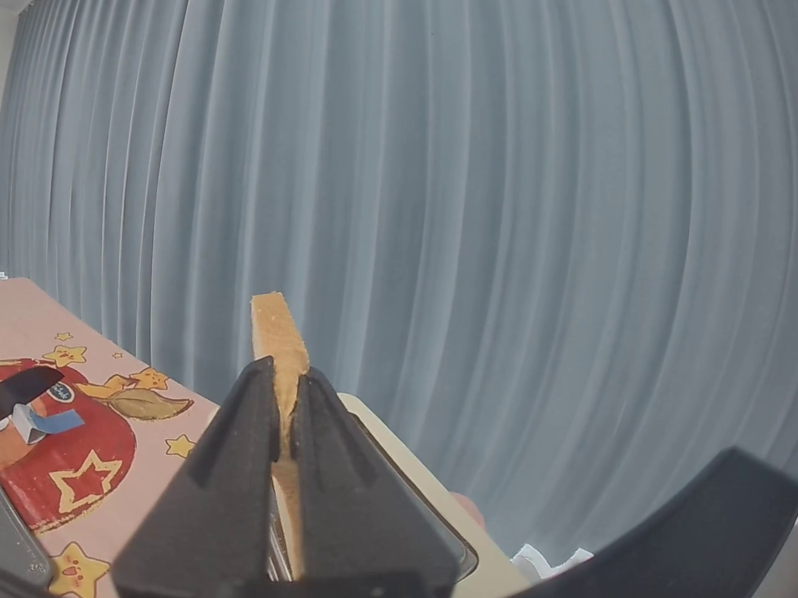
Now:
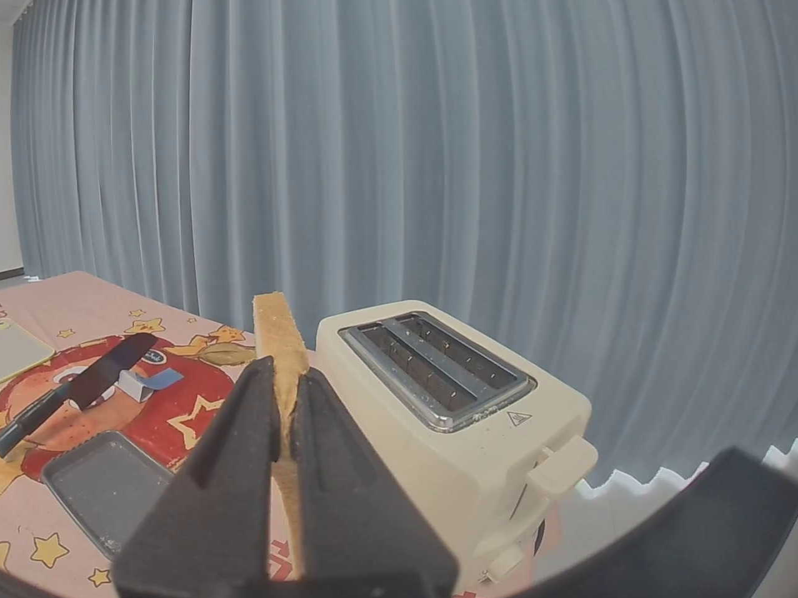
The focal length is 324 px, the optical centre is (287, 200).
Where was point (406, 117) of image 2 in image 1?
[387, 159]
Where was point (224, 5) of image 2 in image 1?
[217, 21]
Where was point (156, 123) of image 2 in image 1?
[133, 134]
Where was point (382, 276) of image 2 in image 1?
[343, 328]
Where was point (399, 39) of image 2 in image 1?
[389, 74]
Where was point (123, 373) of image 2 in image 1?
[17, 407]
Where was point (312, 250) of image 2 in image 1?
[272, 291]
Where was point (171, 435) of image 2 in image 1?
[48, 491]
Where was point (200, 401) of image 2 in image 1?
[92, 457]
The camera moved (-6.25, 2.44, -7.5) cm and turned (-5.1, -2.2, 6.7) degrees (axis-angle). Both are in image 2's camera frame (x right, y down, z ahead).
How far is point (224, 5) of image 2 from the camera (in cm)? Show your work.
Match in image 1: (217, 21)
Lens distortion: too large to triangulate
Depth ~ 116.1 cm
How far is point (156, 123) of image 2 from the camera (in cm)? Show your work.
Match in image 1: (133, 134)
Lens distortion: too large to triangulate
Depth ~ 137.2 cm
